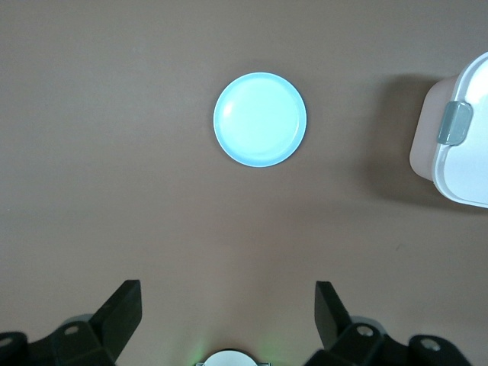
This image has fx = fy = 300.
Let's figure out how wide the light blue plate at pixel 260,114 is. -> 18.5 centimeters.
